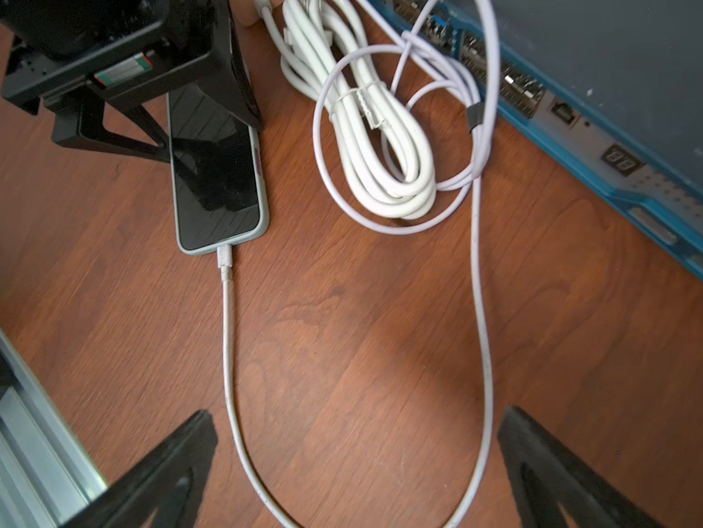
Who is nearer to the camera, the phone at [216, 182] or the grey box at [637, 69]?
the grey box
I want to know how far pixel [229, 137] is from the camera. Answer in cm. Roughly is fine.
roughly 24 centimetres
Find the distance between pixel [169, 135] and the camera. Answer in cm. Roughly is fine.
roughly 25 centimetres
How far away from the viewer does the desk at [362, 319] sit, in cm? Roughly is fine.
roughly 19 centimetres
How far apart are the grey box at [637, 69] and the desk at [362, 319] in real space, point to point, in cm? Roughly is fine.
roughly 18 centimetres
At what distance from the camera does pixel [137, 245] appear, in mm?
roughly 252 millimetres
